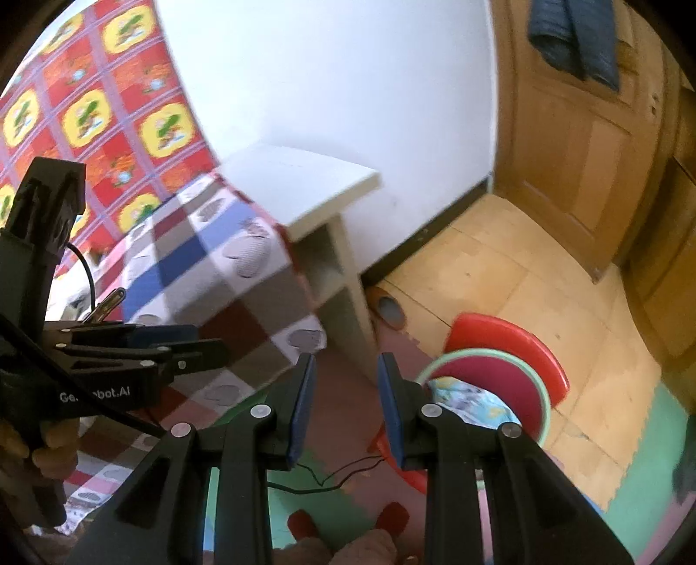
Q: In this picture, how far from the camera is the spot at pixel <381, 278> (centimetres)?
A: In camera coordinates, the spot at pixel <381, 278> has a depth of 116.4 centimetres.
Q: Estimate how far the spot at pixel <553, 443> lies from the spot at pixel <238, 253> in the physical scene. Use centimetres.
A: The vector from the spot at pixel <238, 253> to the spot at pixel <553, 443> has a length of 103.2 centimetres.
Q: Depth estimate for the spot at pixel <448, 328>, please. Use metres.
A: Measured from the camera, the spot at pixel <448, 328> is 0.964 metres away.
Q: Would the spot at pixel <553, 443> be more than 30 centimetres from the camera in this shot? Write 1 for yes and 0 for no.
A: 1
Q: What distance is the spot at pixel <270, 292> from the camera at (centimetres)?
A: The spot at pixel <270, 292> lies at roughly 29.4 centimetres from the camera.
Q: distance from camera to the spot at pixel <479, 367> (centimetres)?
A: The depth of the spot at pixel <479, 367> is 43.3 centimetres.
